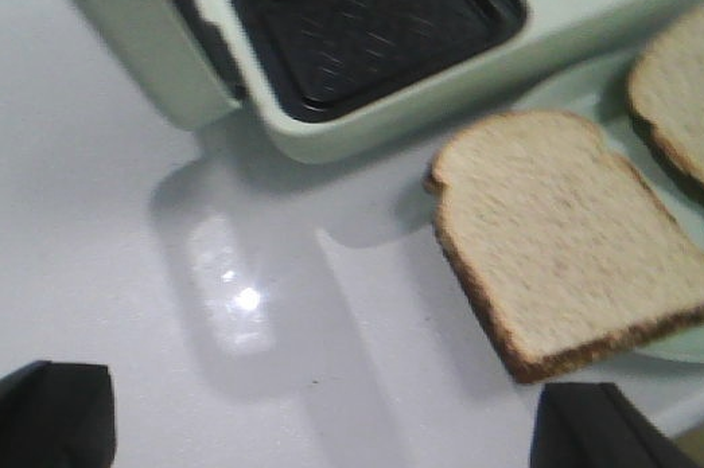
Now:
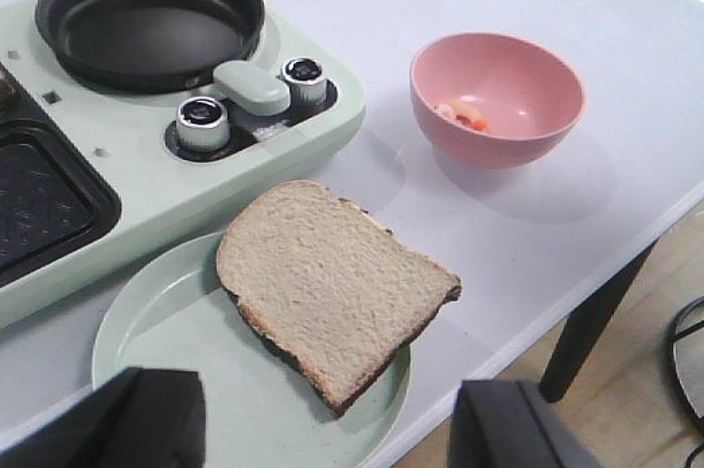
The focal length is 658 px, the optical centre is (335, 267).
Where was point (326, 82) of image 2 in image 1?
out of view
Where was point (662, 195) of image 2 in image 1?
out of view
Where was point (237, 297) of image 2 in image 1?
[652, 127]
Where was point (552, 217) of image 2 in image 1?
out of view
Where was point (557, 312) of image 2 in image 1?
out of view
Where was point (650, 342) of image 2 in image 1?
out of view
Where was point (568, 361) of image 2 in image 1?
out of view
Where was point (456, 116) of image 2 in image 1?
out of view
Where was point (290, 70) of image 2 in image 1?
out of view
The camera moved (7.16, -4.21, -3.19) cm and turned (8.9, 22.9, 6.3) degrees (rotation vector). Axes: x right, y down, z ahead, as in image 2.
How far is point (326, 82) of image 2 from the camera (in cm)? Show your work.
Same point in image 1: out of view, so can't triangulate
Estimated depth ≈ 48.1 cm
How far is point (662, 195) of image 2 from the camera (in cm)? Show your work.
Same point in image 1: out of view, so can't triangulate
Estimated depth ≈ 52.6 cm
